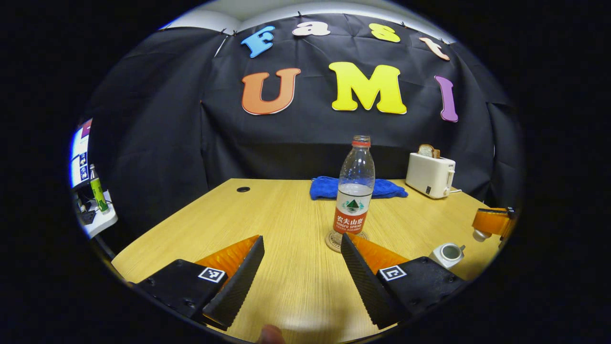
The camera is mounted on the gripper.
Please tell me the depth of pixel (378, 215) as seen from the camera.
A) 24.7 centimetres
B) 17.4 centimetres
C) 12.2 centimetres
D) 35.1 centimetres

D

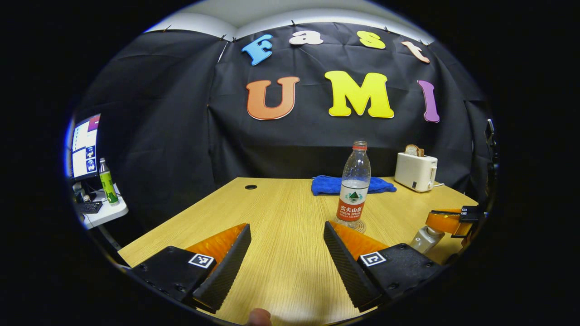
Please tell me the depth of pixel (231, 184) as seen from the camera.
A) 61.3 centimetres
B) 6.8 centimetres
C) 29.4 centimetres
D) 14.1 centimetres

A

